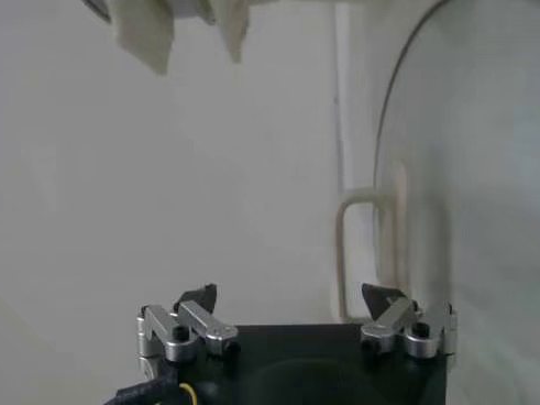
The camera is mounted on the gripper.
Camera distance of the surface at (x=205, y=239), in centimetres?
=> 58.5 cm
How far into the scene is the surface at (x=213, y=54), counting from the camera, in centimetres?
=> 55.2 cm
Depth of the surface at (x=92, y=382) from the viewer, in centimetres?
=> 61.7 cm
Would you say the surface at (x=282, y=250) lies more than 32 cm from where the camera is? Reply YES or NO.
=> YES
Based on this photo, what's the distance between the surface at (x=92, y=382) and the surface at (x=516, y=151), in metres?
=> 0.703 m
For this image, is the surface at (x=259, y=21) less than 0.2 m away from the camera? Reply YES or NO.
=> NO
